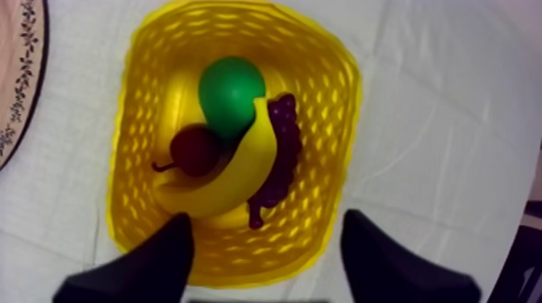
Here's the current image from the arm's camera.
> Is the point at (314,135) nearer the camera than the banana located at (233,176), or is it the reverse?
The banana located at (233,176)
